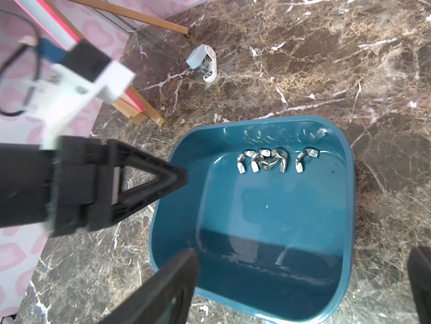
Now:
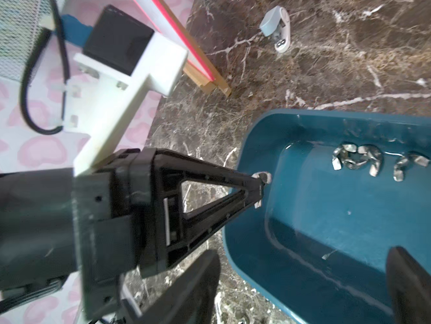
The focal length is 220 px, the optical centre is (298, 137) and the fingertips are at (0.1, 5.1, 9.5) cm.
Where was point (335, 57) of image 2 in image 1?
[253, 83]
